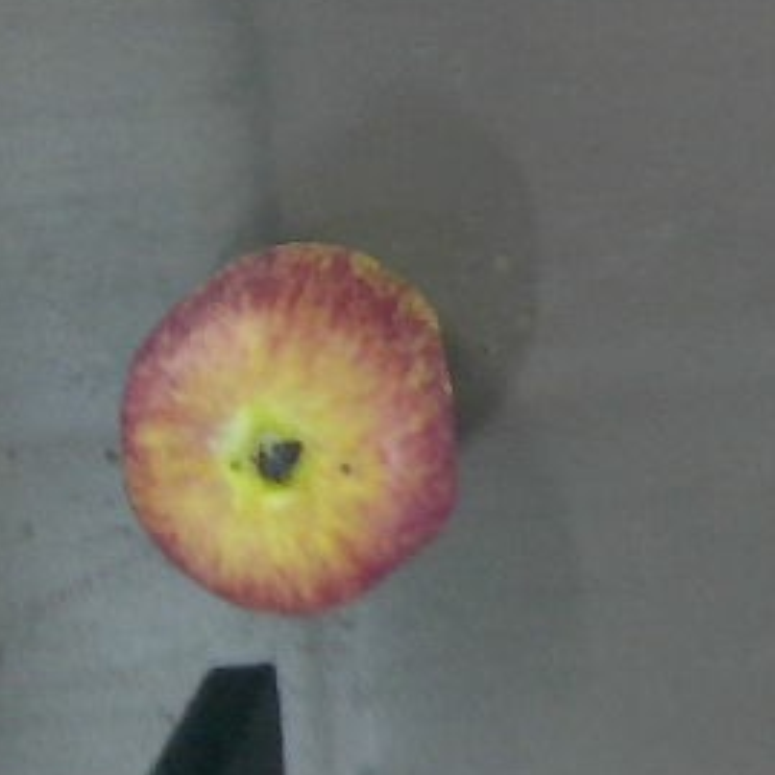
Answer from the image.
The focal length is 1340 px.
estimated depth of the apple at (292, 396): 24.2 centimeters
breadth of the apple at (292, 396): 6.1 centimeters
